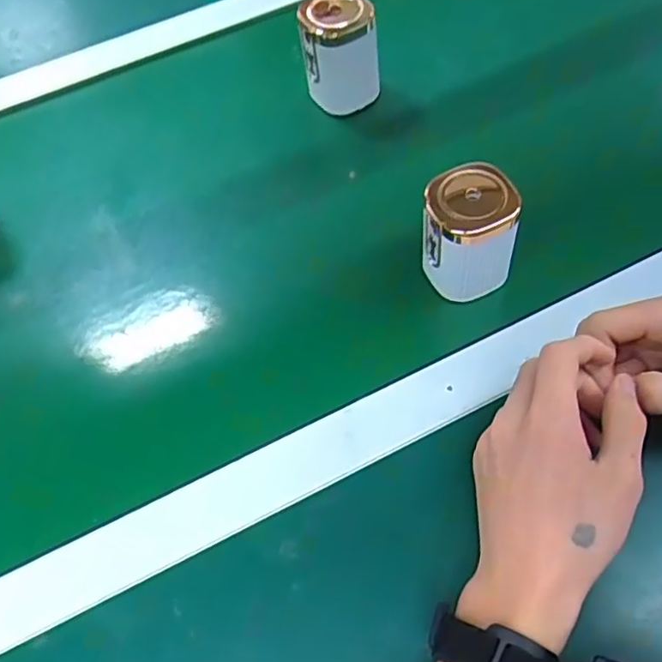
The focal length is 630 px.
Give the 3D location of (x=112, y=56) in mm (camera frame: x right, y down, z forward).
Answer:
(-198, -250, 619)

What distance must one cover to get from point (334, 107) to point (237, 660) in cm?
42.6

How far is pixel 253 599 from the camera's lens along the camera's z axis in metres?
0.342

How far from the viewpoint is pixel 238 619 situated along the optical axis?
33.8 centimetres

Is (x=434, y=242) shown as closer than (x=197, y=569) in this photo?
No

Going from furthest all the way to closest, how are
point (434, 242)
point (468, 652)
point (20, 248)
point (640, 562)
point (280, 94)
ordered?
point (280, 94)
point (20, 248)
point (434, 242)
point (640, 562)
point (468, 652)

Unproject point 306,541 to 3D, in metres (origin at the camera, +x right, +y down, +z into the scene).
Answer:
(-0.014, 0.120, 0.354)

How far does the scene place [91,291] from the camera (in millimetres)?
488

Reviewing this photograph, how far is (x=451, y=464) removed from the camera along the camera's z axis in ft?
1.216

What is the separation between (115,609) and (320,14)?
0.450 metres

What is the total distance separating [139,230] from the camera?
20.28 inches

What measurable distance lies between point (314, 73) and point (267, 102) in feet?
0.205

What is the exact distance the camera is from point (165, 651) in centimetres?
33.6

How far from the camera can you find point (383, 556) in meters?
0.346

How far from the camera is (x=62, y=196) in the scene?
0.525m

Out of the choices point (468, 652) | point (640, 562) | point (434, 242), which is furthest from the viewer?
point (434, 242)

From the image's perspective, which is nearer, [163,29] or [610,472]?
[610,472]

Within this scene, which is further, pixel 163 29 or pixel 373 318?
pixel 163 29

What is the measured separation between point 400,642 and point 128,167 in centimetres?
41.0

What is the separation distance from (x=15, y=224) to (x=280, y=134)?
226 mm

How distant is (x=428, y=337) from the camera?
0.570 meters

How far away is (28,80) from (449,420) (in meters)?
0.497

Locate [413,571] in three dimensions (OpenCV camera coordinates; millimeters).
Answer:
(46, 134, 341)
